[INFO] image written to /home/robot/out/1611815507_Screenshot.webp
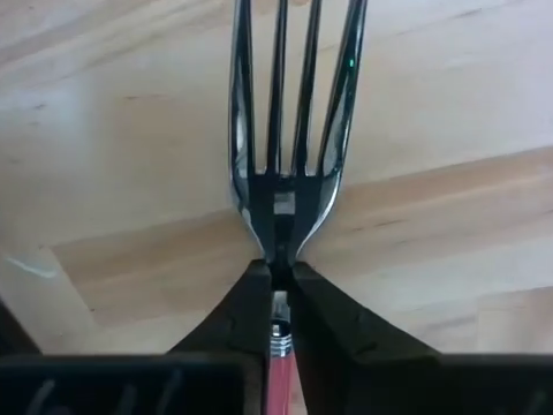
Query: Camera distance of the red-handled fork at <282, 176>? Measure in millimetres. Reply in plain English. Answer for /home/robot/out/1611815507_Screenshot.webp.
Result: Along the camera's viewing axis, the red-handled fork at <282, 176> is 93 millimeters out.
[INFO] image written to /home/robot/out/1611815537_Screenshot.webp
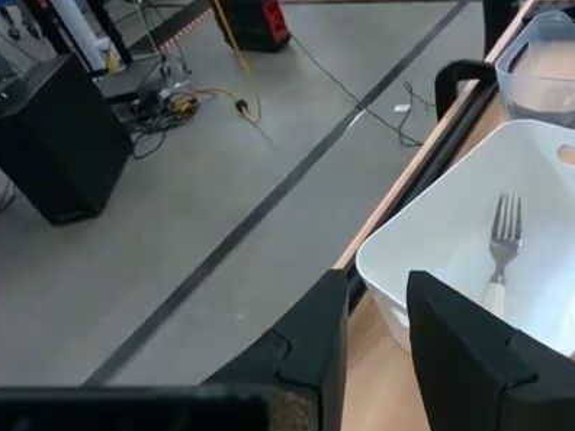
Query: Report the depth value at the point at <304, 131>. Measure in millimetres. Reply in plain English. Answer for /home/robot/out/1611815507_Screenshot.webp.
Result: In camera coordinates, the point at <304, 131> has a depth of 89 millimeters.
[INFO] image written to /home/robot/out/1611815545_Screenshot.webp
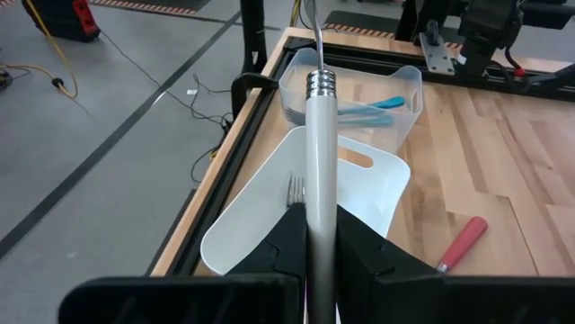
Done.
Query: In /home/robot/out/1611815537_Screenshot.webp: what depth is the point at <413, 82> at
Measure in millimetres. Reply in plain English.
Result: The distance from the camera to the point at <413, 82> comes out to 2245 millimeters.
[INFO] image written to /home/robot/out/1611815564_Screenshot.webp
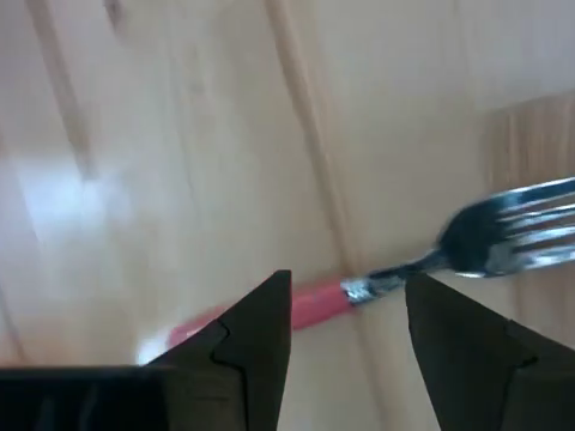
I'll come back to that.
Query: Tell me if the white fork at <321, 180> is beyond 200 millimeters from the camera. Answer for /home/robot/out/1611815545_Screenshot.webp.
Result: No
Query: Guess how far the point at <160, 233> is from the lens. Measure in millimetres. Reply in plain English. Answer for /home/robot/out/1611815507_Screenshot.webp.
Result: Along the camera's viewing axis, the point at <160, 233> is 104 millimeters out.
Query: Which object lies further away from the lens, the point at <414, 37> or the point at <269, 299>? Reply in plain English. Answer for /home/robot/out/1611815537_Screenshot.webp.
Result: Checking the point at <414, 37> against the point at <269, 299>, the farther from the camera turns out to be the point at <414, 37>.
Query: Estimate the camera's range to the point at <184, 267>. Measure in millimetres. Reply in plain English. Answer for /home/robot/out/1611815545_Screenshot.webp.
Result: In camera coordinates, the point at <184, 267> has a depth of 288 millimeters.
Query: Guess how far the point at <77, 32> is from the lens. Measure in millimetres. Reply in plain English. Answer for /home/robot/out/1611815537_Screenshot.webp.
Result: From the lens, the point at <77, 32> is about 3197 millimeters away.
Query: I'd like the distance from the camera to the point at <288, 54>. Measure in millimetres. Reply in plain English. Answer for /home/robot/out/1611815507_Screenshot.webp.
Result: By my estimate, the point at <288, 54> is 81 millimeters from the camera.
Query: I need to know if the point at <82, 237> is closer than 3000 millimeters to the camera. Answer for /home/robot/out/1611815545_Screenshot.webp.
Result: Yes
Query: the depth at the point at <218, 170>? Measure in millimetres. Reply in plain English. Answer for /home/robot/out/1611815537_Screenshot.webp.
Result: The distance from the camera to the point at <218, 170> is 2221 millimeters.
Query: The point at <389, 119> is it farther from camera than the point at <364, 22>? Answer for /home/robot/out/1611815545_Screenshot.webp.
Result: No
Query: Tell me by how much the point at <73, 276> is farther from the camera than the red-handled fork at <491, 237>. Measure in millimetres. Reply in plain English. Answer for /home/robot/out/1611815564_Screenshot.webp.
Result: Relative to the camera, the point at <73, 276> is deeper than the red-handled fork at <491, 237> by 86 millimeters.
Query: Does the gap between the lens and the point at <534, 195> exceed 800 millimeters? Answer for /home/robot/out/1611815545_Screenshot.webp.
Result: No
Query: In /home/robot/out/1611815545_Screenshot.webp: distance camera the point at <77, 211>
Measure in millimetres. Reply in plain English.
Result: The depth of the point at <77, 211> is 1312 millimeters.
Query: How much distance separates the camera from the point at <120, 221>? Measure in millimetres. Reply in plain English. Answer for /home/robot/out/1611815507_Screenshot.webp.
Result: The z-distance from the camera to the point at <120, 221> is 102 millimeters.
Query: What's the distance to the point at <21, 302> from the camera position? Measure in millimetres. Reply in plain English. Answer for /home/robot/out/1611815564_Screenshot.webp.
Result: The distance between the lens and the point at <21, 302> is 230 millimeters.
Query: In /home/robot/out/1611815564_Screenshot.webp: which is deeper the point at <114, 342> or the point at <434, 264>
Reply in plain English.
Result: Between the point at <434, 264> and the point at <114, 342>, the one that lies farther from the camera is the point at <114, 342>.
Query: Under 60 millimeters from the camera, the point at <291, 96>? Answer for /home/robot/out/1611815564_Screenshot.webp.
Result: No
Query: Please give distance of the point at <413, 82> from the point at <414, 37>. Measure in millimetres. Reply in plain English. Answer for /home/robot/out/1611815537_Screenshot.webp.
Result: The actual distance between the point at <413, 82> and the point at <414, 37> is close to 514 millimeters.
